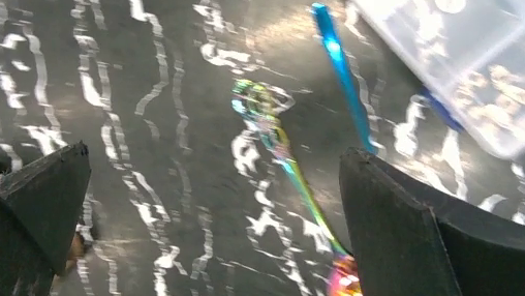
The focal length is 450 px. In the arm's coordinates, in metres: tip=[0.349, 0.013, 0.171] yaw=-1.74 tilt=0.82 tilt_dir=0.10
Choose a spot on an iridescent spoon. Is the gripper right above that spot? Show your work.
Iridescent spoon: at (253, 97)
Spot straight below the gripper: (284, 106)
Offset right in the image ≈ -0.021 m
Offset up in the image ≈ 0.006 m
Image right, in the arm's axes = (cos(yaw), sin(yaw)) = (cos(-1.74), sin(-1.74)) = (-0.168, -0.986)
Image up, in the arm's axes = (-sin(yaw), cos(yaw)) = (0.986, -0.168)
Move = offset right × image right + offset up × image up = -0.021 × (-0.168, -0.986) + 0.006 × (0.986, -0.168) = (0.009, 0.020) m
New position = tip + move = (0.349, 0.013) + (0.009, 0.020) = (0.358, 0.033) m
Distance to move = √(0.009² + 0.020²) = 0.022 m
Lined up (within 0.02 m)? 0.022 ≥ 0.02, so no
